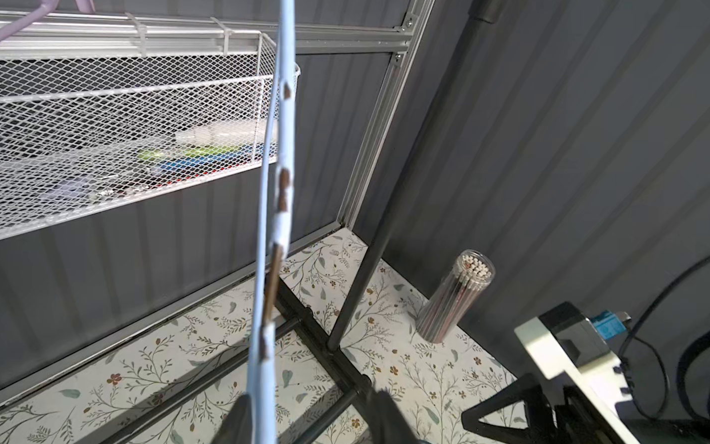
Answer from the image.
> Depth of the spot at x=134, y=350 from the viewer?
52.0 centimeters
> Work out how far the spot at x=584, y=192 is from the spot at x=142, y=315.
79.6 centimeters
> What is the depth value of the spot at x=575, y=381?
26.6 centimeters
